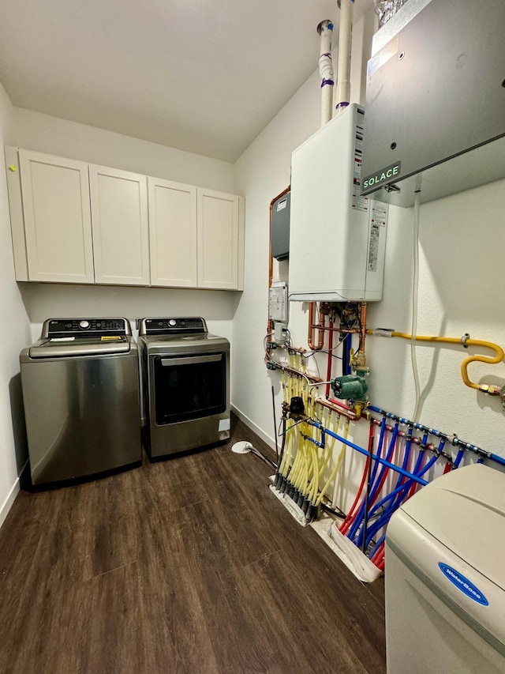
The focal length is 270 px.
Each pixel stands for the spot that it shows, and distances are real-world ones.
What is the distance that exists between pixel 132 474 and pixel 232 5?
9.53ft

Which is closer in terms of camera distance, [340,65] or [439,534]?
[439,534]

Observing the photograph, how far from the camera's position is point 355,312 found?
56.8 inches

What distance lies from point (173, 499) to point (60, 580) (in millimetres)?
641

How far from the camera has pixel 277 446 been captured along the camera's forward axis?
217 centimetres

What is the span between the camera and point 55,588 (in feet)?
3.92

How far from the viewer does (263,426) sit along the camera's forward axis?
2480 millimetres

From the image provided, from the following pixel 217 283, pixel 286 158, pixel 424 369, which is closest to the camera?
pixel 424 369

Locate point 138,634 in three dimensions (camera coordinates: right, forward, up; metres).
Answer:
(-0.44, 1.03, -1.16)

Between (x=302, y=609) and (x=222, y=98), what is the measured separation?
9.96 ft

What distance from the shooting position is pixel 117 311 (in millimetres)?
2541

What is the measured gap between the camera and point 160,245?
2354 mm

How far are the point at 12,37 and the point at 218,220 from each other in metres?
1.58

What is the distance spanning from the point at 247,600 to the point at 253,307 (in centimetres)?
202

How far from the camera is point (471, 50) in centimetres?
67

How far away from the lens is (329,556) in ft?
4.43

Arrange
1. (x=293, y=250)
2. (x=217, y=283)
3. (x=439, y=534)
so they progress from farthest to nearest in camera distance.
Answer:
(x=217, y=283) > (x=293, y=250) > (x=439, y=534)

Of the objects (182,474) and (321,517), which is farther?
(182,474)

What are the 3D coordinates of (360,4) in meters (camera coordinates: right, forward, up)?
(0.53, 1.31, 1.64)

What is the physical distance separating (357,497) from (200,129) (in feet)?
9.77

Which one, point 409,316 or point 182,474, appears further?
point 182,474

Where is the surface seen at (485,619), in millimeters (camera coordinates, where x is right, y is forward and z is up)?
(414, 470, -500)

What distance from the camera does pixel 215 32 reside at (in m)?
1.46
